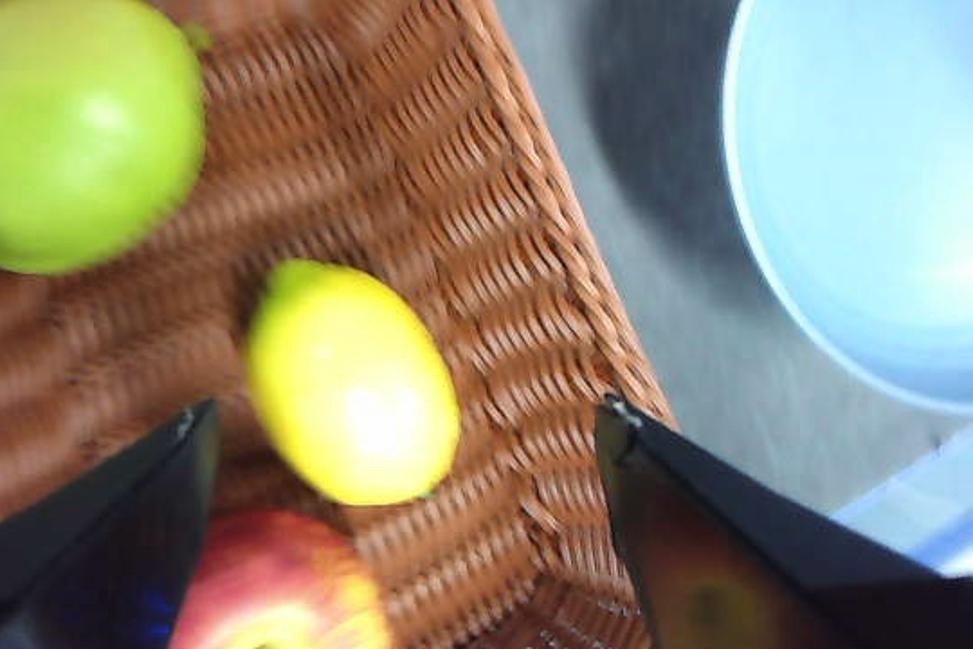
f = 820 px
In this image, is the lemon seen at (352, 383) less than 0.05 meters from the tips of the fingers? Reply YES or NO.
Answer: NO
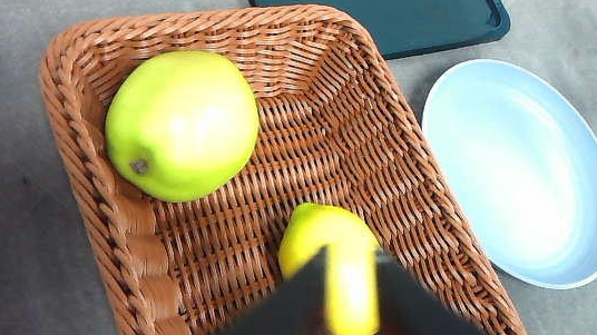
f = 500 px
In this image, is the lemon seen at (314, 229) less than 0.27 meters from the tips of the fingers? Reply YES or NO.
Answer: YES
